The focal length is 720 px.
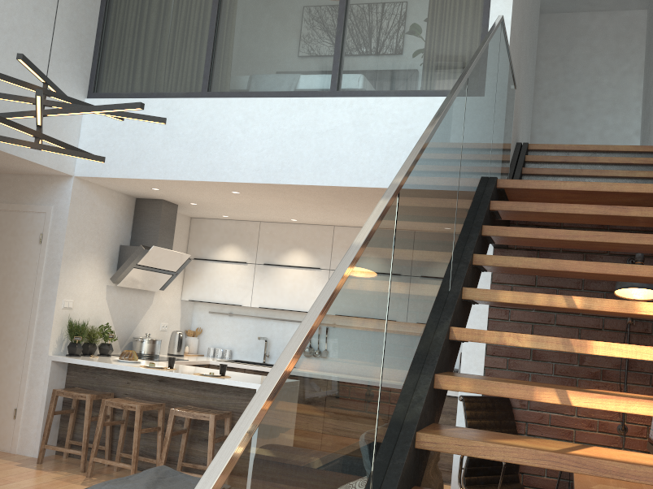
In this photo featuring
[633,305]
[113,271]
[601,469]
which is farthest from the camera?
[113,271]

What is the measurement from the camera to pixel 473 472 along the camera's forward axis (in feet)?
14.7

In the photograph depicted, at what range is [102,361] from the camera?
5.99 metres

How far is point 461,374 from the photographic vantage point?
2.73 metres

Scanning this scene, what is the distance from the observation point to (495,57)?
13.2 feet

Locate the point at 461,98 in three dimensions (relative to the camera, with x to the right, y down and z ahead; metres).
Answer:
(0.56, -0.60, 2.98)

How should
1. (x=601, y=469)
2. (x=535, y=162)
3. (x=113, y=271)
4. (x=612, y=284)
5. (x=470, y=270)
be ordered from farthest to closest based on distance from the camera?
(x=113, y=271)
(x=535, y=162)
(x=612, y=284)
(x=470, y=270)
(x=601, y=469)

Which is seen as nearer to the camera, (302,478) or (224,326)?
(302,478)

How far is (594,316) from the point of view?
4.79 m

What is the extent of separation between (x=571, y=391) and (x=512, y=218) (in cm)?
176

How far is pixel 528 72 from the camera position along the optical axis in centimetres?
717

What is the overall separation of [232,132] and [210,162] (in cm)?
30

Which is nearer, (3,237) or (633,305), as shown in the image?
(633,305)

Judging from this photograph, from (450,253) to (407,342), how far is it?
778 millimetres

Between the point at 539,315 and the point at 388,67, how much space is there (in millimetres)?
2176

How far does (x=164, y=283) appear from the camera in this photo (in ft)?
24.6

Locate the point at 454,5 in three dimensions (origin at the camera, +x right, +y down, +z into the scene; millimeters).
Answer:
(962, -1804, 5437)

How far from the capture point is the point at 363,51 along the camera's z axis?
562cm

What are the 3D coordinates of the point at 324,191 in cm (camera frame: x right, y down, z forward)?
(-2, -42, 575)

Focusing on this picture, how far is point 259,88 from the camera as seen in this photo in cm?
586

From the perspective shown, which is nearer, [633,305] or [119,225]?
[633,305]

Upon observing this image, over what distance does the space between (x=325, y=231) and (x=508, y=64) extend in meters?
3.37

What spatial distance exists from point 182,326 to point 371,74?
13.0 feet
